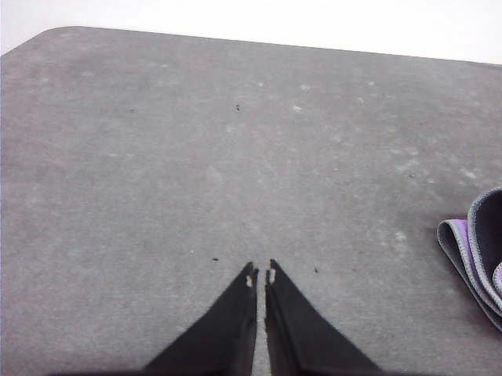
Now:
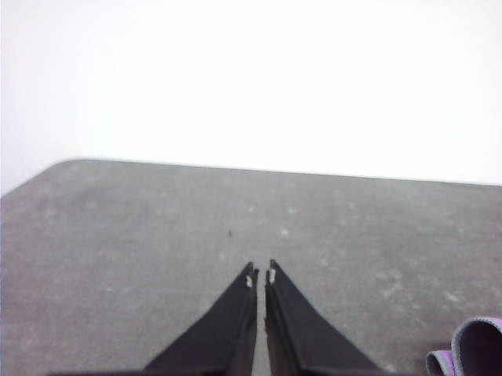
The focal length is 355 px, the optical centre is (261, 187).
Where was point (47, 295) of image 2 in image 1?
[48, 158]
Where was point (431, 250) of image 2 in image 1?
[453, 129]
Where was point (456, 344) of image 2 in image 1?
[471, 213]
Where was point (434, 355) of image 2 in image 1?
[448, 223]
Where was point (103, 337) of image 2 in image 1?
[110, 198]
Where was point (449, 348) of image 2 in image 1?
[463, 218]
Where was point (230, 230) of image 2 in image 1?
[237, 104]
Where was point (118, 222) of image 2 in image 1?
[118, 91]
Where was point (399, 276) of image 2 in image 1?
[416, 152]
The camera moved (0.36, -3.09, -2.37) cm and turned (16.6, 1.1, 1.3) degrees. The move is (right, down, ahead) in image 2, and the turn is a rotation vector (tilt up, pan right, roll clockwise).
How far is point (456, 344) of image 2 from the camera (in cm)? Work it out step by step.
Match in image 1: (471, 213)
Lens distortion: small
With the camera's turn undone = (471, 213) rotated by (-16.6, -1.1, -1.3) degrees = (477, 316)
Shift in y = 316 - 344 = -28 px
Pixels from centre = 316 - 187 = 129 px
Depth = (focal length · move down - pixels from centre · move ahead) / shift = (355 · (-3.09) - 129 · (-2.37)) / (-28) = (-1096.95 - (-305.73)) / (-28) = -791.22 / (-28) = 28.3 cm
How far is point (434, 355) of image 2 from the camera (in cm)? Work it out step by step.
Match in image 1: (448, 223)
Lens distortion: small
With the camera's turn undone = (448, 223) rotated by (-16.6, -1.1, -1.3) degrees = (455, 328)
Shift in y = 328 - 355 = -27 px
Pixels from centre = 328 - 187 = 141 px
Depth = (focal length · move down - pixels from centre · move ahead) / shift = (355 · (-3.09) - 141 · (-2.37)) / (-27) = (-1096.95 - (-334.17)) / (-27) = -762.78 / (-27) = 28.3 cm
